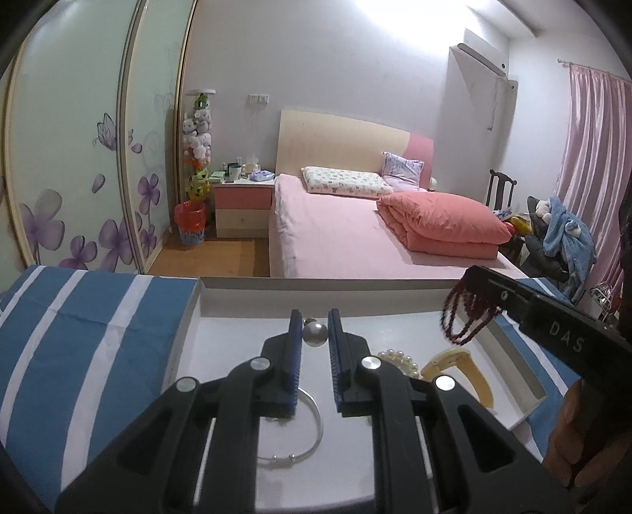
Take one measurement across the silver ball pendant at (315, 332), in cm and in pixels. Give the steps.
Actual size: about 1.4 cm
Edge pixels: (315, 318), (315, 346)
Size in the image = 346 - 318 = 28 px
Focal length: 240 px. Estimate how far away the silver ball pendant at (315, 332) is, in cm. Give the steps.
Depth = focal length * actual size / size in the image = 240 * 1.4 / 28 = 12.0 cm
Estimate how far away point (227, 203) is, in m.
1.713
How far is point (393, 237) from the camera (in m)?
1.226
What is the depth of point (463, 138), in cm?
206.7
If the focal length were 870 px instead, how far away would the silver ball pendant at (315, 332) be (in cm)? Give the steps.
Depth = focal length * actual size / size in the image = 870 * 1.4 / 28 = 43.5 cm
